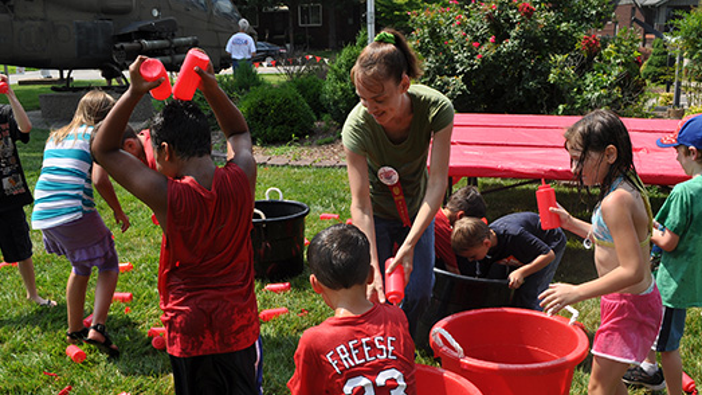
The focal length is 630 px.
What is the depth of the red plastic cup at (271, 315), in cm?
483.2
